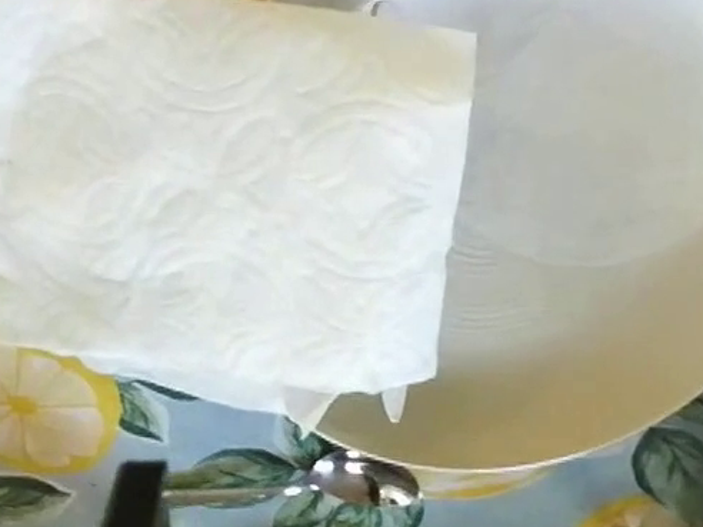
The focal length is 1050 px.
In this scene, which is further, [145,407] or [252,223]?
[145,407]

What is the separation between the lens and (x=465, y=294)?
405 mm

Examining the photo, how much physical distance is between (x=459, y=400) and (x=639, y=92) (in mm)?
133

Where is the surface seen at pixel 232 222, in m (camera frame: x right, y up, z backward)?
(-0.040, 0.013, -0.347)

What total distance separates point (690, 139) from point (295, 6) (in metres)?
0.150

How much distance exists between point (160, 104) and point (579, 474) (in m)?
0.248

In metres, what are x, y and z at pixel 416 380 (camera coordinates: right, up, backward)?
(0.023, -0.042, -0.377)

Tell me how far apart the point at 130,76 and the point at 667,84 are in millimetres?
178

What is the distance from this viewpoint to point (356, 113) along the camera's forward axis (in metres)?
0.324

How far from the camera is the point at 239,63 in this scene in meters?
0.324

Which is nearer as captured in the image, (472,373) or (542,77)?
(542,77)

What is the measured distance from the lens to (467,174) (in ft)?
1.255

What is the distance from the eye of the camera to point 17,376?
0.415 meters

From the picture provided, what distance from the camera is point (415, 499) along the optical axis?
0.438 m

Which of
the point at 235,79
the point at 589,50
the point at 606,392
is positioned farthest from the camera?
the point at 606,392

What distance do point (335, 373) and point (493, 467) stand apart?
89mm

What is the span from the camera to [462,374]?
419 millimetres

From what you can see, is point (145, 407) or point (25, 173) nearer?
point (25, 173)

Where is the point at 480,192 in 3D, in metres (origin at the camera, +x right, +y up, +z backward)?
(0.046, 0.025, -0.386)

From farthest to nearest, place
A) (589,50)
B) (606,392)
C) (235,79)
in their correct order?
(606,392) → (589,50) → (235,79)

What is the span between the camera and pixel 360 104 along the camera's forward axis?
32.2 cm

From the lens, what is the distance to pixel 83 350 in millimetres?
386

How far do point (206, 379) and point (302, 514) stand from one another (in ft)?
0.360
